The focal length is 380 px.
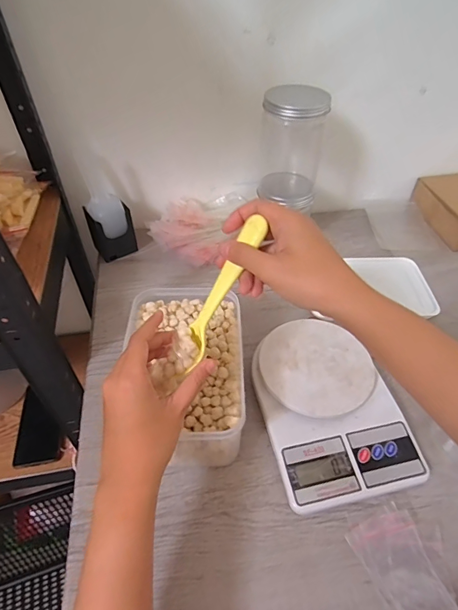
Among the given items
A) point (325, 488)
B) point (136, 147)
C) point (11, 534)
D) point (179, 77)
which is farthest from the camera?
point (11, 534)

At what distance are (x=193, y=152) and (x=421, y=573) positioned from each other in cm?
63.3

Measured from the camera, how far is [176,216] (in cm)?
64.1

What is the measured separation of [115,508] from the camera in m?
0.27

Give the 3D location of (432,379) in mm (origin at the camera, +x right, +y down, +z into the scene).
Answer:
(138, 50, 260)

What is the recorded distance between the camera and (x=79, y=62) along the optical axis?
530mm

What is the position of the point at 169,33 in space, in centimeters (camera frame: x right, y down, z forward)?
(-8.1, -37.4, 52.8)

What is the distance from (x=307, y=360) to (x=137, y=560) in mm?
282

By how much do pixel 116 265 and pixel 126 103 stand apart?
0.822 feet

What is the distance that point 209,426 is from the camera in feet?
1.29

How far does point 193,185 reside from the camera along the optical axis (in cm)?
69.0

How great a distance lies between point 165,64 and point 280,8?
0.17 meters

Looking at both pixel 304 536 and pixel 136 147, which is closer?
pixel 304 536

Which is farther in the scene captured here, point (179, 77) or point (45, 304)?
point (179, 77)

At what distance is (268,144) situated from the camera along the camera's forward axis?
0.63 meters

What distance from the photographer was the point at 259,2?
1.643ft

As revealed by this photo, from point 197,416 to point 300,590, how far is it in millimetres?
179

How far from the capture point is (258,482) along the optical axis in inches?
16.14

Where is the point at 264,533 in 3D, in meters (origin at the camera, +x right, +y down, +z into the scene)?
(0.035, 0.223, 0.375)

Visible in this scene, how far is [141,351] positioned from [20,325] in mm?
185

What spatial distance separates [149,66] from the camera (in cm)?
55.5

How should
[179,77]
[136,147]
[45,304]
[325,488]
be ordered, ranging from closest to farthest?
[325,488], [45,304], [179,77], [136,147]

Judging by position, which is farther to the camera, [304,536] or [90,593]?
[304,536]
